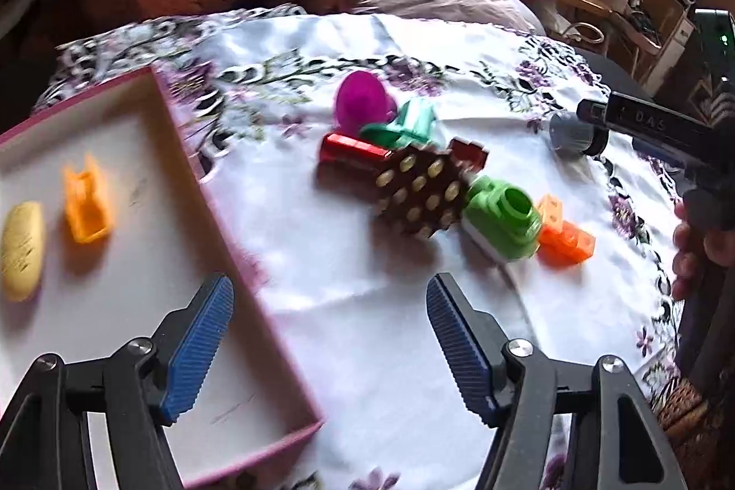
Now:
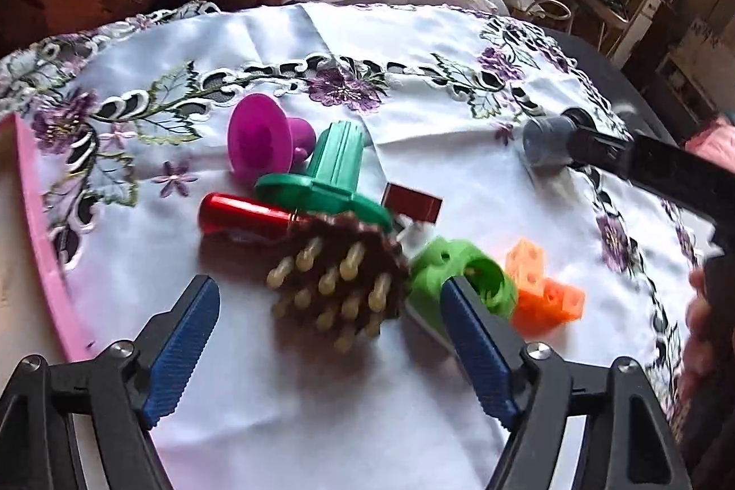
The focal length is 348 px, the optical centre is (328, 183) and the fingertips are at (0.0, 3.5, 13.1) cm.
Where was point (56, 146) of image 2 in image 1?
[181, 98]
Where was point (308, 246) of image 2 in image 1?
[406, 158]
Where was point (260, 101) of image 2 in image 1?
[363, 76]
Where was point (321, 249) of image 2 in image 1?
[415, 160]
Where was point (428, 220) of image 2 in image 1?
[478, 165]
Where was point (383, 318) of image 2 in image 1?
[452, 215]
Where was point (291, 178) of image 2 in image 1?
[387, 126]
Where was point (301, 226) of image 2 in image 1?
[397, 150]
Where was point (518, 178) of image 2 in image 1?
[544, 156]
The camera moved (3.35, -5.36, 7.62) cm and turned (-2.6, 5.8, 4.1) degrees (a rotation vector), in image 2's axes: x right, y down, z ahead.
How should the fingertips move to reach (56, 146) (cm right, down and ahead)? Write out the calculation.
Same point in image 1: (181, 98)
Lens distortion: too large to triangulate
Depth ≈ 20.2 cm
Right of the camera ≈ -20.6 cm
Down from the camera ≈ -2.8 cm
Offset = (right, down, depth) - fingertips = (-20.6, -2.8, 20.2) - (0.0, 3.5, 13.1) = (-20.6, -6.3, 7.1) cm
Would closing now pinch that exact spot? no
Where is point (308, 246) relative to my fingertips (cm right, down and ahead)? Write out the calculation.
Same point in image 1: (406, 158)
Lens distortion: small
Without the rotation = (406, 158) rotated by (2.6, -5.8, -4.1) degrees = (367, 138)
Shift in y = 138 - 246 = -108 px
Pixels from centre = 138 - 183 = -45 px
Depth = (focal length * move down - pixels from centre * move ahead) / shift = (348 * (-5.36) - (-45) * 7.62) / (-108) = (-1865.28 - (-342.9)) / (-108) = -1522.38 / (-108) = 14.1 cm
Right of the camera = (x - centre x) * depth / focal length = (308 - 328) * 14.1 / 348 = -0.8 cm
Down from the camera = (y - centre y) * depth / focal length = (246 - 183) * 14.1 / 348 = 2.6 cm
Offset = (right, down, depth) - fingertips = (-0.8, 2.6, 14.1) - (0.0, 3.5, 13.1) = (-0.8, -0.9, 1.0) cm
Would closing now pinch that exact spot? maybe
